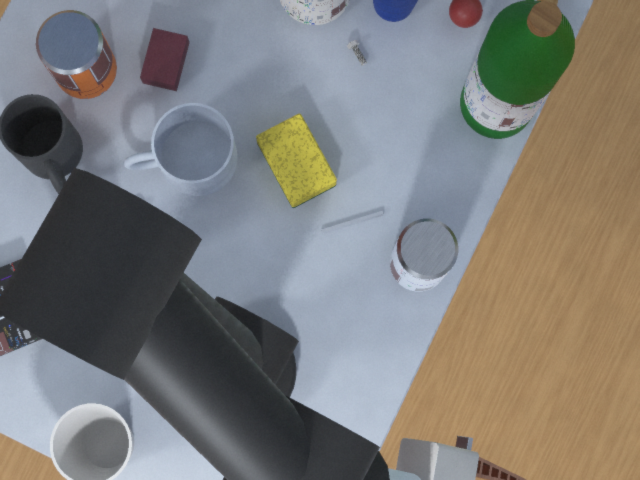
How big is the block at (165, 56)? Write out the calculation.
Actual size ≈ 6.5 cm
Endpoints: (158, 86), (171, 32)
Apparent size = √((171 − 158)² + (86 − 32)²) = 56 px
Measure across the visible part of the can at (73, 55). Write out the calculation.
Actual size ≈ 7.1 cm
Endpoints: (48, 69), (105, 39)
Apparent size = √((105 − 48)² + (69 − 39)²) = 64 px
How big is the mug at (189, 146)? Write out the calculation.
Actual size ≈ 10.1 cm
Endpoints: (153, 130), (235, 167)
Apparent size = √((235 − 153)² + (167 − 130)²) = 90 px
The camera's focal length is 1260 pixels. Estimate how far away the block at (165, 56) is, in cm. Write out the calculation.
Distance from the camera = focal length × actual size / apparent size = 1260 × 6.5 / 56 = 146.2 cm
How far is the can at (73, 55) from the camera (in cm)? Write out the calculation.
Distance from the camera = focal length × actual size / apparent size = 1260 × 7.1 / 64 = 139.8 cm
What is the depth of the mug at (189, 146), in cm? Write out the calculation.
Distance from the camera = focal length × actual size / apparent size = 1260 × 10.1 / 90 = 141.4 cm
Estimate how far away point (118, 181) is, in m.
1.472
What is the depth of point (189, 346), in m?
0.840
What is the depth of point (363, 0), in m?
1.508
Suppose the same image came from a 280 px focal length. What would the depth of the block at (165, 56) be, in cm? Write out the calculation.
Distance from the camera = focal length × actual size / apparent size = 280 × 6.5 / 56 = 32.5 cm
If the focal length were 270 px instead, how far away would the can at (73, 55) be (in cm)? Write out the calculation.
Distance from the camera = focal length × actual size / apparent size = 270 × 7.1 / 64 = 30.0 cm
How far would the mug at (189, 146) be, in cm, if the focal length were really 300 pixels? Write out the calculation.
Distance from the camera = focal length × actual size / apparent size = 300 × 10.1 / 90 = 33.7 cm
